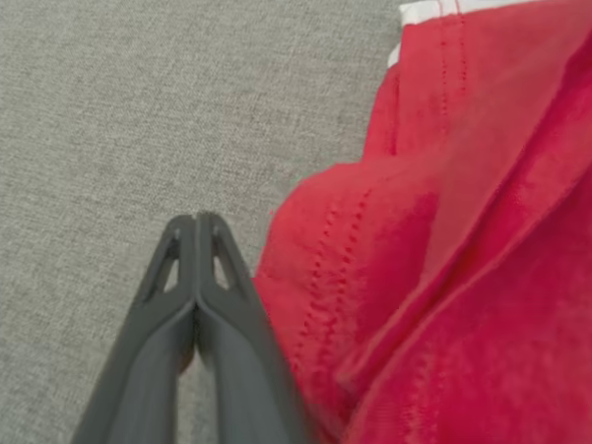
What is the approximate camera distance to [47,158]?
0.151 metres

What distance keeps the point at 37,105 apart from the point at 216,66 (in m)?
0.068

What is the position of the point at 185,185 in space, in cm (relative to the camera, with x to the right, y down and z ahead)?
(-3.3, -1.1, 14.4)

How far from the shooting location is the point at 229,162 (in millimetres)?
148

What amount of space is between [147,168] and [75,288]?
43 mm

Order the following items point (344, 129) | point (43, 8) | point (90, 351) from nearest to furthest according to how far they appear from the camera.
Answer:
point (90, 351) → point (344, 129) → point (43, 8)

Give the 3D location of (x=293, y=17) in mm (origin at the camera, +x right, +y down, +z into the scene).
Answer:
(-1, -76, 180)

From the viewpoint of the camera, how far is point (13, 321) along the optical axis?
125 mm

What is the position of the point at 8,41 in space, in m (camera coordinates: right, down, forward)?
(-0.122, -0.078, 0.182)

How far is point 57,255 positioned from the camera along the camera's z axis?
13.4 cm

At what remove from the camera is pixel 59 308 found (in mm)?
127

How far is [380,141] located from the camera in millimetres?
143

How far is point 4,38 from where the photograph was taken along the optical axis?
0.183 meters

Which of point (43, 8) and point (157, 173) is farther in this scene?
point (43, 8)

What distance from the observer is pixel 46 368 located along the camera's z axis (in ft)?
0.395

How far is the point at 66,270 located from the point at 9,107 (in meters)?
0.078

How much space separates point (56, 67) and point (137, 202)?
0.078m

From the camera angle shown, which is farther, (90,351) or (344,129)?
(344,129)

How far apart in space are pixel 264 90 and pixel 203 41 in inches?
1.42

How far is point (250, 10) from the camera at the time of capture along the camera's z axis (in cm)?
18.3

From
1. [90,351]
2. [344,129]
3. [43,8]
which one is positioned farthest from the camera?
[43,8]

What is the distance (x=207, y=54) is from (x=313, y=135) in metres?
0.054
